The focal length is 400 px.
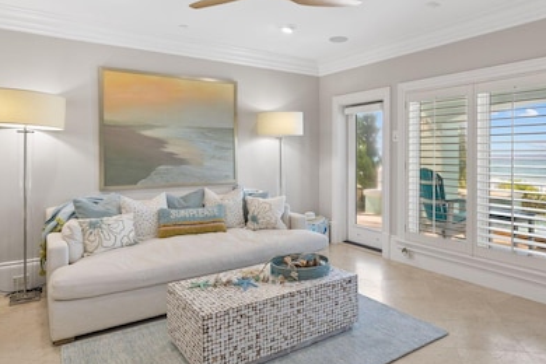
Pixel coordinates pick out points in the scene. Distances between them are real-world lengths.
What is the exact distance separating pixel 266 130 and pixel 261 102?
0.55m

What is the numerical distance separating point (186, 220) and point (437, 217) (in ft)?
8.60

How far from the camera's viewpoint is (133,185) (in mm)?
4591

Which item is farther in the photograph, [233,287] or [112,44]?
[112,44]

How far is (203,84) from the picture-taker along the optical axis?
4.90m

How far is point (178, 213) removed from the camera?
163 inches

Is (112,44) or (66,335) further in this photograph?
(112,44)

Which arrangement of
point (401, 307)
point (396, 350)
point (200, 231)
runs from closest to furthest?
point (396, 350) < point (401, 307) < point (200, 231)

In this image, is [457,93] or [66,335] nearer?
[66,335]

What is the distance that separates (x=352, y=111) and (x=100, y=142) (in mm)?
3105

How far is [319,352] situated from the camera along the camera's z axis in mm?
2641

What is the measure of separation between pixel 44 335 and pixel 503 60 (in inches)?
173

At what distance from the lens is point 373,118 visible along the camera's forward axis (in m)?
5.38

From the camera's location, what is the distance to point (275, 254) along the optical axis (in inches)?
153

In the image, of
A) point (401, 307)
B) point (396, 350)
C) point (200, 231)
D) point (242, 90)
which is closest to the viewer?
point (396, 350)

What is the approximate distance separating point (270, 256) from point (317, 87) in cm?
296

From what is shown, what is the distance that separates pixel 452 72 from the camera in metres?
3.89

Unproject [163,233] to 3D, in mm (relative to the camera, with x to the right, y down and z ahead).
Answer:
(-1029, 483, 4037)

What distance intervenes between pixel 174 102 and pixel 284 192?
1879mm

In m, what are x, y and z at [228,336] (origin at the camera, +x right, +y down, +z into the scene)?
(-0.24, 0.89, 2.40)

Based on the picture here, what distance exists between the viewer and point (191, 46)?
4.80 m

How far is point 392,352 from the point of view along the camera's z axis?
2.58 metres

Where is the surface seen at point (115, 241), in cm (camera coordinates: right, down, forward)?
(-133, 51, 369)
